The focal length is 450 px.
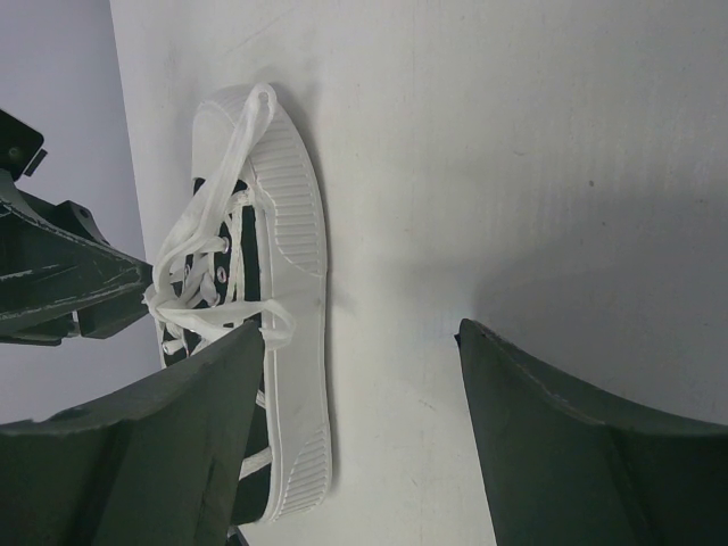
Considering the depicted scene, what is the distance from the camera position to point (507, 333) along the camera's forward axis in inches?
5.64

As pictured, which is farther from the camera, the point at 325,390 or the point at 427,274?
the point at 325,390

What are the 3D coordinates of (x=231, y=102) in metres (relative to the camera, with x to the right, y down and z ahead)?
(-0.066, -0.086, 0.216)

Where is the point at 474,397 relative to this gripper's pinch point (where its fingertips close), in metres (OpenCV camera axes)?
(0.034, 0.017, -0.019)

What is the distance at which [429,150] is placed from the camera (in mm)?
158

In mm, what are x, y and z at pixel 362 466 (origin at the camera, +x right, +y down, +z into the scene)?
(-2, 98, 232)

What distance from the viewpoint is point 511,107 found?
0.130 m

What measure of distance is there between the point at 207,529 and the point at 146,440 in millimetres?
39

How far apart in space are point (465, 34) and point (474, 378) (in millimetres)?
106

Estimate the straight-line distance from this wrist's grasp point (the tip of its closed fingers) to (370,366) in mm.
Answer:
66

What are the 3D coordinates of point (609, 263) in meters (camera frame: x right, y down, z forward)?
(0.063, -0.004, 0.114)

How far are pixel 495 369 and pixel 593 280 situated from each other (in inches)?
1.45

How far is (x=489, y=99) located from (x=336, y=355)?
0.148 metres

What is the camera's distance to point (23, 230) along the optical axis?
0.785 feet

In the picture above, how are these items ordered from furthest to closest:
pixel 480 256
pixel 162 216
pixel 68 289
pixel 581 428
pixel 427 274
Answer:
1. pixel 162 216
2. pixel 68 289
3. pixel 427 274
4. pixel 480 256
5. pixel 581 428

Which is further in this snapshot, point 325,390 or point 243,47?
point 243,47

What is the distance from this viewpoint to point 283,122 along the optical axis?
0.214m

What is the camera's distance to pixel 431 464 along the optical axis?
18.5 centimetres

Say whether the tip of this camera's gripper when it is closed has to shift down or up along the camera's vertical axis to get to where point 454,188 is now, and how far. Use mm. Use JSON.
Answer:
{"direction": "up", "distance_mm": 49}

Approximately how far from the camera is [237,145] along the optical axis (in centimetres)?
20.2

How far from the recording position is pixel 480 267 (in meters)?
0.148

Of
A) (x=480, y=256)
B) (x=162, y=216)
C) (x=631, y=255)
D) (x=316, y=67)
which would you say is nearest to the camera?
(x=631, y=255)

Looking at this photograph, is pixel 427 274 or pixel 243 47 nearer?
pixel 427 274

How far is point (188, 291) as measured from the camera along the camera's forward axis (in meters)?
0.234

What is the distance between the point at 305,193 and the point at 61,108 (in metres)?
0.616

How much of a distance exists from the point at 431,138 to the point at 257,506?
203mm

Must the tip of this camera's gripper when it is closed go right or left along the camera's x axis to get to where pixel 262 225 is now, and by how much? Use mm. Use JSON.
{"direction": "left", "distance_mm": 46}
